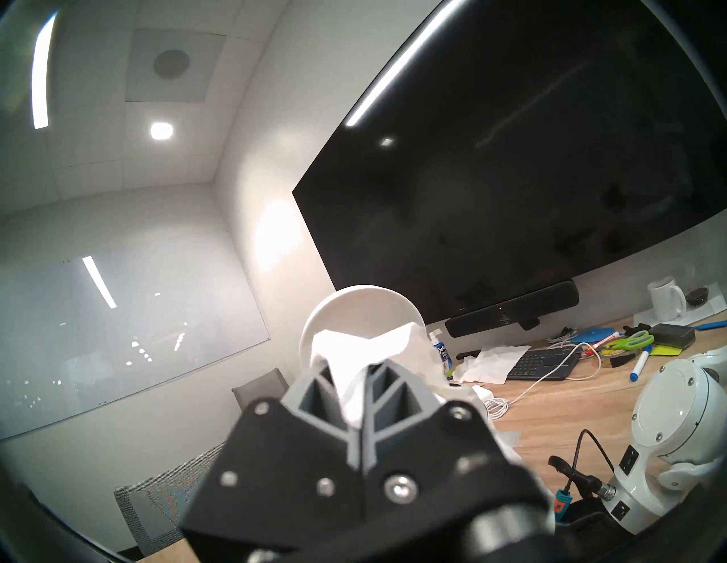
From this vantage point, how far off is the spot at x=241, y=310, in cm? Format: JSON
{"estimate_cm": 255.6}
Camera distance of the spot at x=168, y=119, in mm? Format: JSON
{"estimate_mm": 1858}
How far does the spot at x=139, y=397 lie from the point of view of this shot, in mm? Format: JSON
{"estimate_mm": 1833}
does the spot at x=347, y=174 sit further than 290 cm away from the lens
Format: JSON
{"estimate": false}
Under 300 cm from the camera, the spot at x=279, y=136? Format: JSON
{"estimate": true}
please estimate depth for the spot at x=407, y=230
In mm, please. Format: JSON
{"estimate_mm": 1060}
